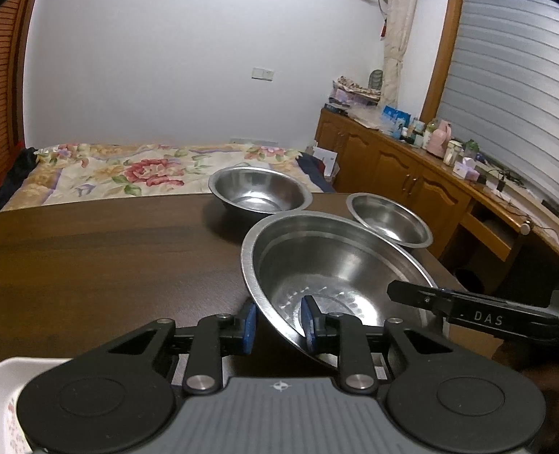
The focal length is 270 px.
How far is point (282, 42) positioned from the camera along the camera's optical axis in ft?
5.727

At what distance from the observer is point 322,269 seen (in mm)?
244

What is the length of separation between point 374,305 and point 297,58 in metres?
2.171

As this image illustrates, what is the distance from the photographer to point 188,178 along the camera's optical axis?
1.030m

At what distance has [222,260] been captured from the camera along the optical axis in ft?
0.897

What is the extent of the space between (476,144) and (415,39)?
1.055 meters

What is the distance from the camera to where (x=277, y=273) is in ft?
0.725

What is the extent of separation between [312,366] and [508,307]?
0.490 feet

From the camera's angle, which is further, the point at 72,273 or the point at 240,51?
the point at 240,51

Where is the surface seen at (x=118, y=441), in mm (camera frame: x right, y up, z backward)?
(-32, -41, -33)

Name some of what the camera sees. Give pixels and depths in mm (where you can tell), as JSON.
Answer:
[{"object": "large steel bowl", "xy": [345, 265], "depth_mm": 245}, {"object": "cluttered wooden cabinet", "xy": [406, 171], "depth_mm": 1411}, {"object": "dark wooden table", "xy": [99, 261], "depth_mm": 227}, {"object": "white tray", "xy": [4, 381]}, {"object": "floral cover", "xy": [99, 171], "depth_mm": 932}]

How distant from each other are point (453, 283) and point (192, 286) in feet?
1.123

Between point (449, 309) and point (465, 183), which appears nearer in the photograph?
point (449, 309)

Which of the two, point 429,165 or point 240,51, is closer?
point 429,165

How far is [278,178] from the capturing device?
39.1cm

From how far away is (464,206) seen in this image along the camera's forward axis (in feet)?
3.530

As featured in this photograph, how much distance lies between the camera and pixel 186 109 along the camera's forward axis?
5.924ft

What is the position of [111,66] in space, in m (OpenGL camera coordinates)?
(-1.188, 1.157, -1.384)
